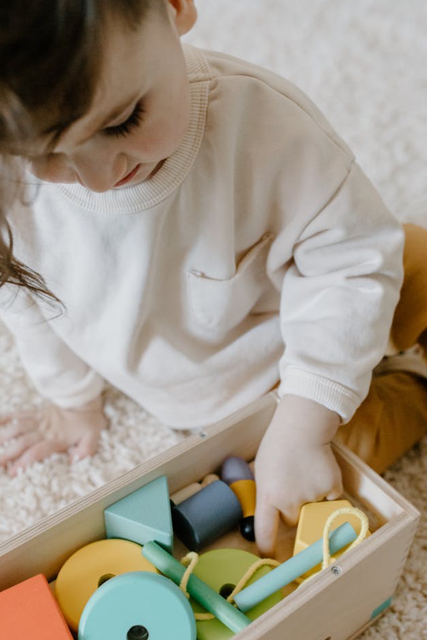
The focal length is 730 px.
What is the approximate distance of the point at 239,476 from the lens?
700 mm

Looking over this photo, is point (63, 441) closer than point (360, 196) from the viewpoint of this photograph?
No

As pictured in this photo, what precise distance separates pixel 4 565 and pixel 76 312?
26 centimetres

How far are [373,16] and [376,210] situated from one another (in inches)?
40.2

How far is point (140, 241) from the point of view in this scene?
65 cm

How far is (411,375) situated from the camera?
34.3 inches

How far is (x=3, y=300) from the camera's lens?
2.42 ft

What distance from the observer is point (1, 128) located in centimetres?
40

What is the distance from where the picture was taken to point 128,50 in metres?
0.43

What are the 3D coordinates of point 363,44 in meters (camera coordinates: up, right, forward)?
(0.54, 0.29, 1.43)

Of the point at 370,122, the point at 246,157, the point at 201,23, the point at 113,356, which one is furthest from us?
the point at 201,23

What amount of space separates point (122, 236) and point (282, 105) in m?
0.18

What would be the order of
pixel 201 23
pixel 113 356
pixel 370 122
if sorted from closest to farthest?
1. pixel 113 356
2. pixel 370 122
3. pixel 201 23

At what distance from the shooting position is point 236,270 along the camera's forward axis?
69cm

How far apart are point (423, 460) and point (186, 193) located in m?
0.43

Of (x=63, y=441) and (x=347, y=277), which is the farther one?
(x=63, y=441)

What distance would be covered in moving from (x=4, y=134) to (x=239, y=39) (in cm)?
116

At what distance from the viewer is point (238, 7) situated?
156 cm

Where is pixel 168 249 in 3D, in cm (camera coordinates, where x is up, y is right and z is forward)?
(7, -4, 67)

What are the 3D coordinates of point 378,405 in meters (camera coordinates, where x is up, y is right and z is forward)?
(-0.09, 0.18, 0.81)

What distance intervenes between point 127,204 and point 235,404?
289 millimetres

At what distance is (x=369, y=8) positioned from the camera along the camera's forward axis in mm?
1529

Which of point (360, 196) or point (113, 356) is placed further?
point (113, 356)
